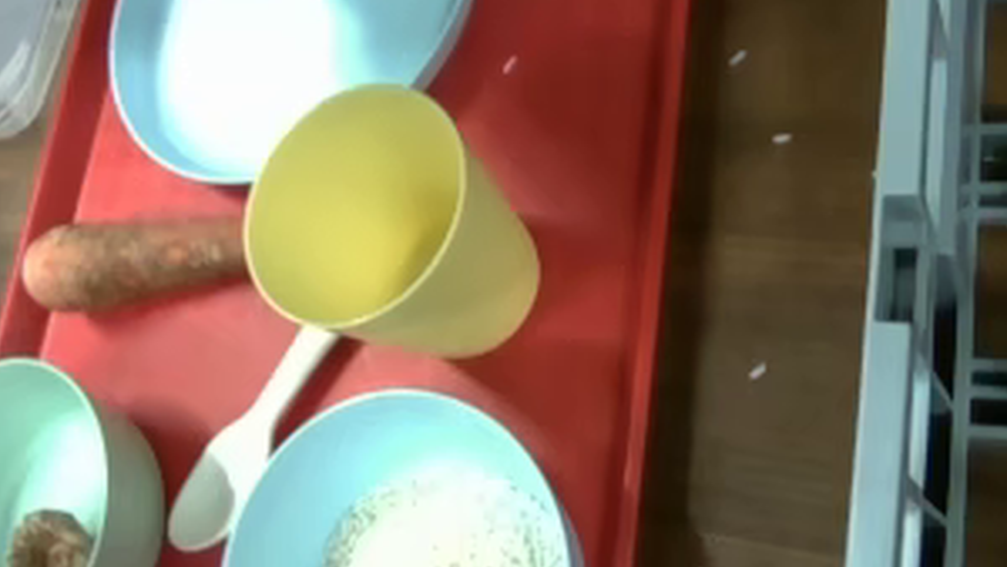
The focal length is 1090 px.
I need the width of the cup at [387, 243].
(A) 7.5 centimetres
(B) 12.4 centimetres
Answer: (A)
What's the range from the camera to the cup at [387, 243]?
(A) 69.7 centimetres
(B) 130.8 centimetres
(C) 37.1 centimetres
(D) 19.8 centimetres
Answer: (C)
